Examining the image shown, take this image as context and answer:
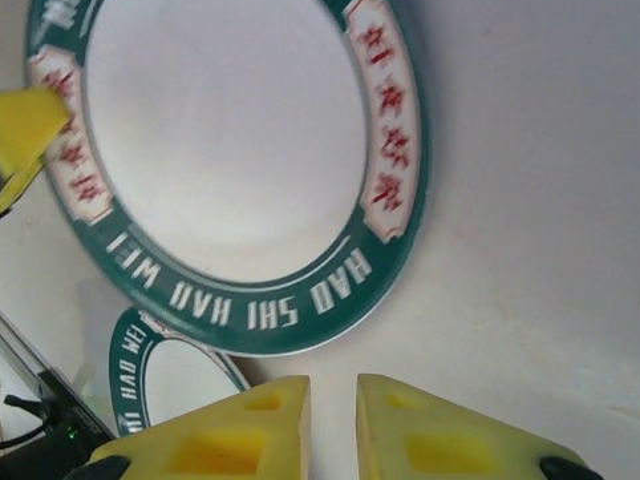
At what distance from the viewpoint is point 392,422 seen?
0.074 m

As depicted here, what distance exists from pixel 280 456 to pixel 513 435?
1.21 inches

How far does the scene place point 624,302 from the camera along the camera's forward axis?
13.1cm

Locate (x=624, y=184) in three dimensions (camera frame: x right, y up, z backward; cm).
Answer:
(7.4, 1.4, -12.4)

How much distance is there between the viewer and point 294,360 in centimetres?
23.2

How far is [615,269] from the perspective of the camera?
13.1 cm

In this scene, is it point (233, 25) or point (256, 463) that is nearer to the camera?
point (256, 463)

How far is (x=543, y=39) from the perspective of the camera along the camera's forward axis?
0.420ft

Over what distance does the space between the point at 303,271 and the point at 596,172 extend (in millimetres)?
110

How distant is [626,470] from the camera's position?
0.142 m

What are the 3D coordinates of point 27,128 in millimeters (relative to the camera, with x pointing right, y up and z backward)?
(-122, 47, -215)

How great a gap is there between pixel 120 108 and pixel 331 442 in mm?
174

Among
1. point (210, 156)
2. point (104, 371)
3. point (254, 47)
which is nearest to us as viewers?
point (254, 47)

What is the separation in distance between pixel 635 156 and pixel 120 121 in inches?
8.00

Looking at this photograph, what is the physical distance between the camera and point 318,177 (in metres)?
0.187

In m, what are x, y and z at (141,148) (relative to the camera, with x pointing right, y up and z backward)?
(-0.082, 0.042, -0.239)

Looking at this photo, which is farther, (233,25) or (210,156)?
(210,156)

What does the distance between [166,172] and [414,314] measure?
0.436ft

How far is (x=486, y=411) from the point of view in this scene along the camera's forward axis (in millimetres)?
169

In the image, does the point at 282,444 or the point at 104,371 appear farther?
the point at 104,371

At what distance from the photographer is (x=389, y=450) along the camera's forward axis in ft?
0.220

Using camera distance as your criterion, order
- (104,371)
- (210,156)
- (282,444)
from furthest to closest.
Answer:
(104,371)
(210,156)
(282,444)

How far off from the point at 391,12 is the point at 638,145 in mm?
75
